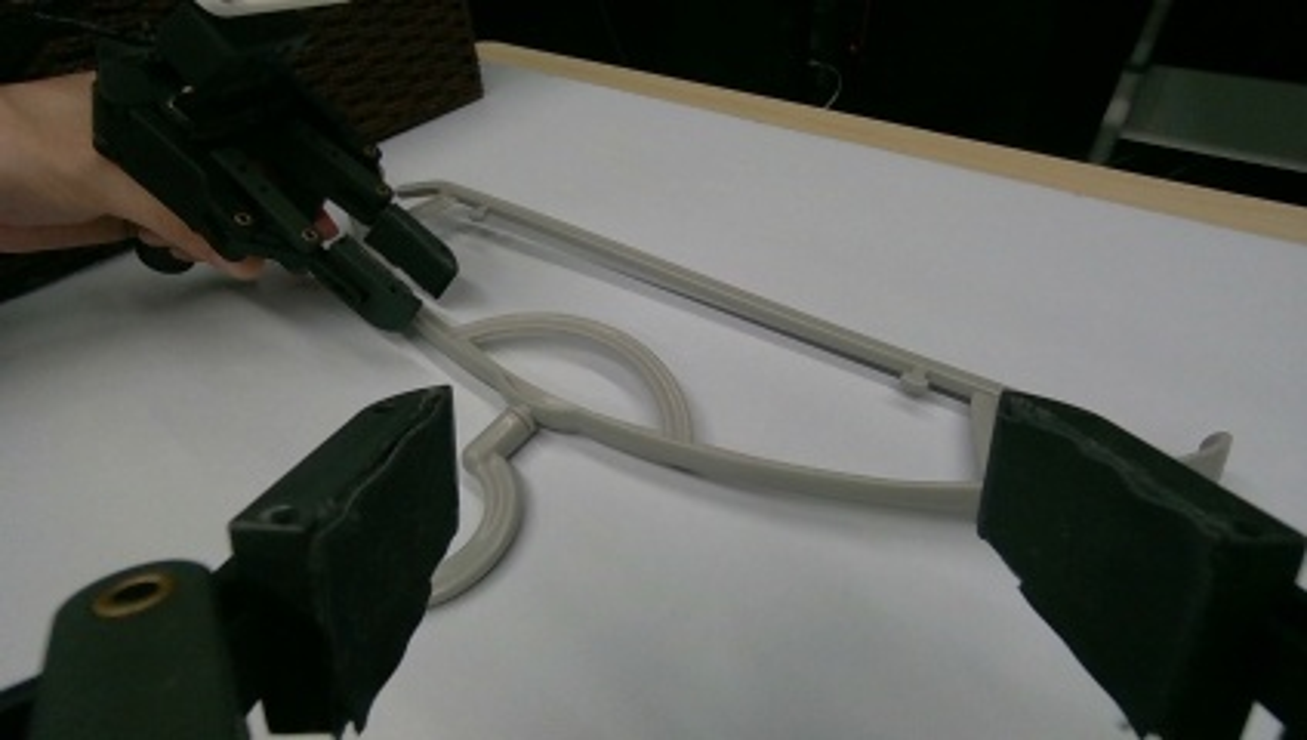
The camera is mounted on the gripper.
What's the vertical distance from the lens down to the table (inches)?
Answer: 7.2 inches
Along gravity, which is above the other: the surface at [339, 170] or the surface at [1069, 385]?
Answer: the surface at [339, 170]
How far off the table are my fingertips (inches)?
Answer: 4.1 inches
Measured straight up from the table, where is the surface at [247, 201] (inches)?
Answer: 2.7 inches
